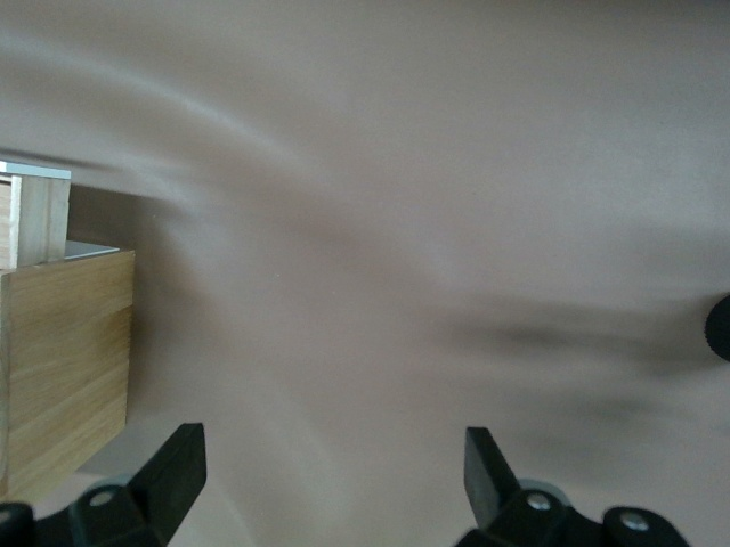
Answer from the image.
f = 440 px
* **the spot at pixel x=215, y=65 depth value:** 51.7 cm
* **measured depth of the spot at pixel x=184, y=505:** 13.3 cm
* **viewer distance to the spot at pixel x=606, y=231:** 52.9 cm
* **depth reading for the spot at pixel x=88, y=135:** 53.7 cm
